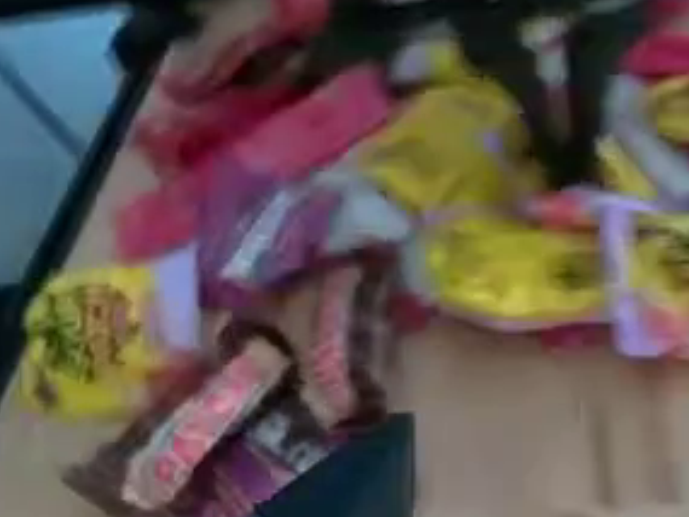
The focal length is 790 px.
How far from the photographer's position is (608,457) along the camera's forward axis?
0.833 feet

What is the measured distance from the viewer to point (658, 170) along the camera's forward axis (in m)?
0.33

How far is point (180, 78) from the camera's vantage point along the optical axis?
1.610 ft

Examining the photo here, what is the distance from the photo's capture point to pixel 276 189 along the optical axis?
374mm

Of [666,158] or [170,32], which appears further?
[170,32]

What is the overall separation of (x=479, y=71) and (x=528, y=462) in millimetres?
152

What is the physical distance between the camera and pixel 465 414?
28.1 cm

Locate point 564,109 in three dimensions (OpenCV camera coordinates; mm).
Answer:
(90, -61, 315)

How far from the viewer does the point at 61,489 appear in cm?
30.4

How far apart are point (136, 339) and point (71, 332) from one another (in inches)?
1.20

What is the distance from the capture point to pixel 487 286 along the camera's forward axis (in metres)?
0.28

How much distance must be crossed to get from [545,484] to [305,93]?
0.27m

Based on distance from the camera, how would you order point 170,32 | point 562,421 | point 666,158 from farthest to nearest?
point 170,32
point 666,158
point 562,421

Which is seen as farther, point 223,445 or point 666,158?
point 666,158

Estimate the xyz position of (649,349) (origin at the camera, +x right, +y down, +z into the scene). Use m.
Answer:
(0.107, 0.032, 0.261)

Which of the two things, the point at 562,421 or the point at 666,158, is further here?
the point at 666,158

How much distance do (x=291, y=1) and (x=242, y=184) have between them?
19.2 centimetres

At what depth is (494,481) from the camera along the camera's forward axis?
0.850ft

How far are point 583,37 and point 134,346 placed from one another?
0.687 feet

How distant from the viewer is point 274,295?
0.33m

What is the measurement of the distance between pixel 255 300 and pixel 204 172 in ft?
0.32

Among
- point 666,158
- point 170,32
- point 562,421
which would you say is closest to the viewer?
point 562,421

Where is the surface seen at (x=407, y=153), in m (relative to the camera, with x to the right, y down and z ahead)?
(0.031, -0.050, 0.377)
